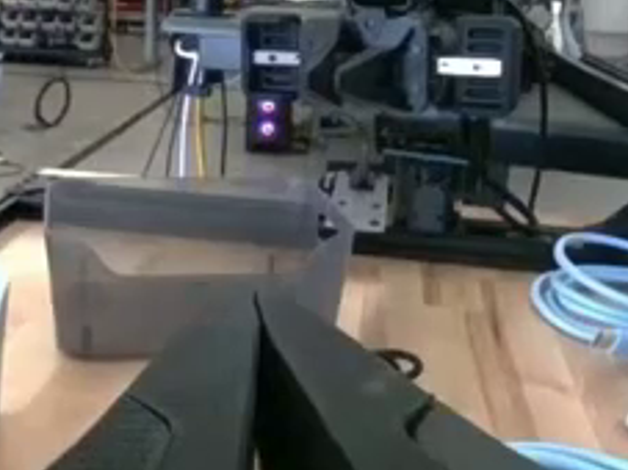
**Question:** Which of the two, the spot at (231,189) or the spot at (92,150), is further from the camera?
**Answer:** The spot at (92,150).

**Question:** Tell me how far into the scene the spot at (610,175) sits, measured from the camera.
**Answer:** About 78.2 centimetres.

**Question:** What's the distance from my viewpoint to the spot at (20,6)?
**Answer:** About 408.7 centimetres.

